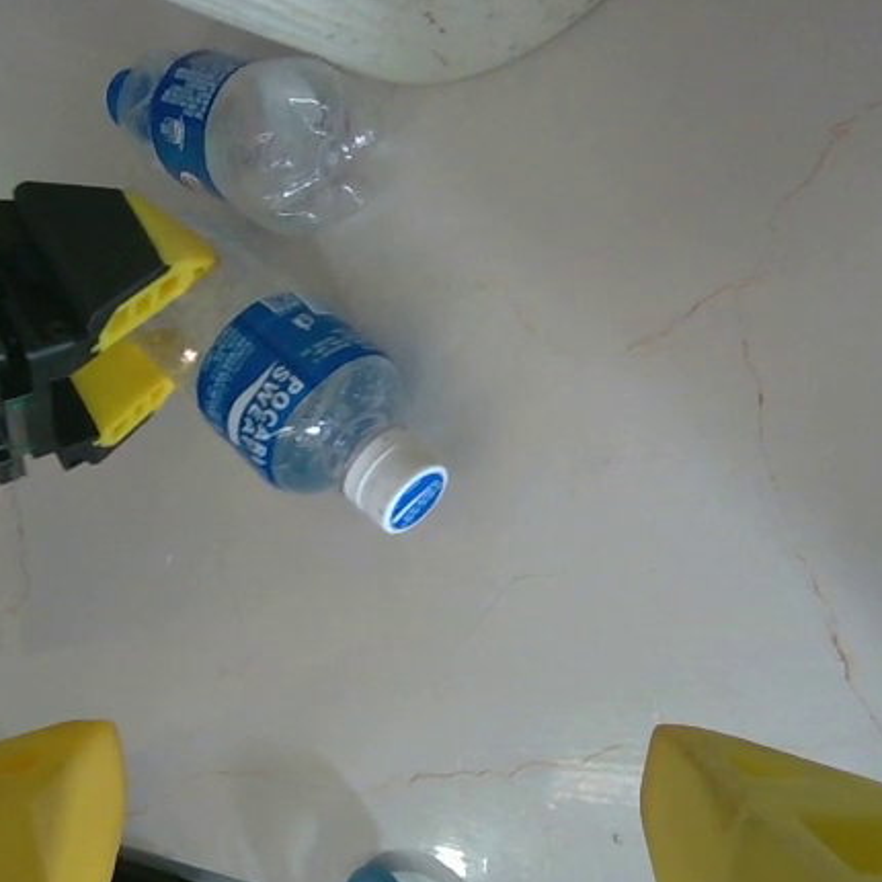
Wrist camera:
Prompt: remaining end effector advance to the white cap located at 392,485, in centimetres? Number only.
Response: 16.9

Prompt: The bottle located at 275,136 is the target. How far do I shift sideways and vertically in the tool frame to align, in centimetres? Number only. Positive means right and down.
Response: (-3.9, -5.2)

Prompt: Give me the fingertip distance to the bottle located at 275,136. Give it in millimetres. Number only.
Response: 251

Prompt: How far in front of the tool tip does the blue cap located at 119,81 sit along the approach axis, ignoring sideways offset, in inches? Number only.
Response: 13.1

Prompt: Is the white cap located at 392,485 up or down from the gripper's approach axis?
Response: down

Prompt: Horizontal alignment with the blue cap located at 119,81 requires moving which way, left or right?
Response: left

